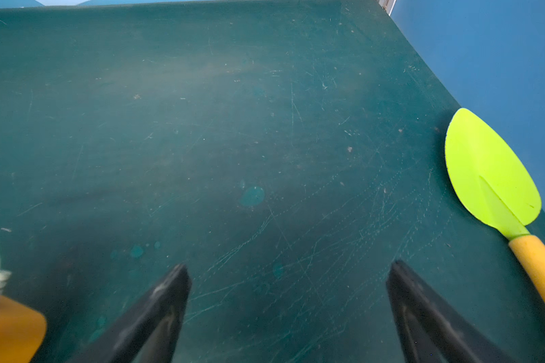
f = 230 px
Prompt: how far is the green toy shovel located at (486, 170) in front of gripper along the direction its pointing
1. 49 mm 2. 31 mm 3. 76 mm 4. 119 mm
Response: 4

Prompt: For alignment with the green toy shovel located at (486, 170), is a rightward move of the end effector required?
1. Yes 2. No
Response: 1

